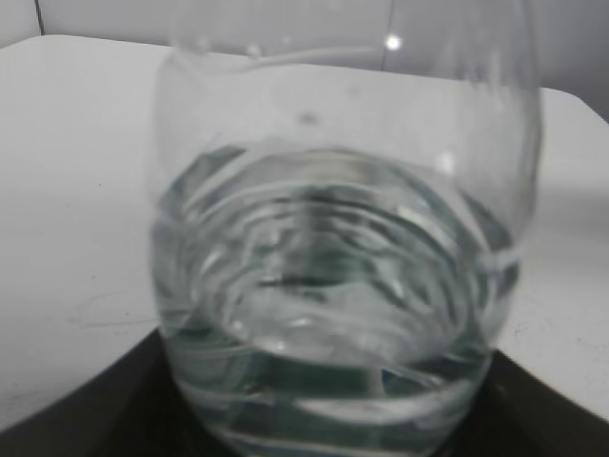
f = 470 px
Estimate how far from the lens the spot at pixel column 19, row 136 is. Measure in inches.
11.8
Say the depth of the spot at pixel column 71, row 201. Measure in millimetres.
240
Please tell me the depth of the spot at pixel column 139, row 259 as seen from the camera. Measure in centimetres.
20.4
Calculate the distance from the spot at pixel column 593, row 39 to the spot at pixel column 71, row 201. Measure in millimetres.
453
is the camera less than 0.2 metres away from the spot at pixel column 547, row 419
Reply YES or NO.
YES
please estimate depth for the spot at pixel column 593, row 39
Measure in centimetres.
43.1
